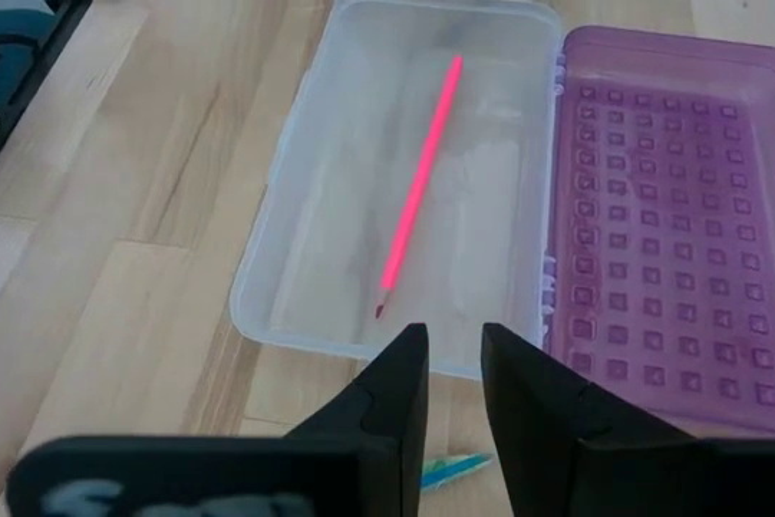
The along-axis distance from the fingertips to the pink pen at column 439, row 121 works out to 0.191 m.
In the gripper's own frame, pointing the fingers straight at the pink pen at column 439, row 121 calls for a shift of 0.008 m right and 0.036 m up.
